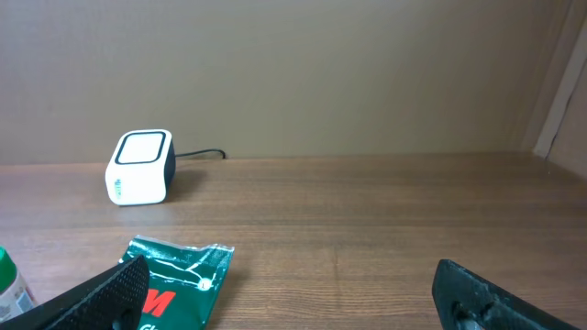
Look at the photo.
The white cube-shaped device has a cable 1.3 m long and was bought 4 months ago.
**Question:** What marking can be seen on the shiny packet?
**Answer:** It has a bold red letter that looks like an M.

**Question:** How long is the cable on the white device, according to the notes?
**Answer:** The cable is 1.3 m long.

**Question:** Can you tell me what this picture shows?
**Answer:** A brown wooden surface against a plain wall holds a small white cube-shaped device with a cable, a shiny green packet and a partly visible green and white object, with dark gripper fingers at the bottom edge.

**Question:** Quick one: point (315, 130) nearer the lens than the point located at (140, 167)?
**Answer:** no

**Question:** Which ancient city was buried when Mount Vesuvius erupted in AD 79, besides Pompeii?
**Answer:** Herculaneum

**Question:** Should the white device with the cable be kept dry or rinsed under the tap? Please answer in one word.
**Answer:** Dry

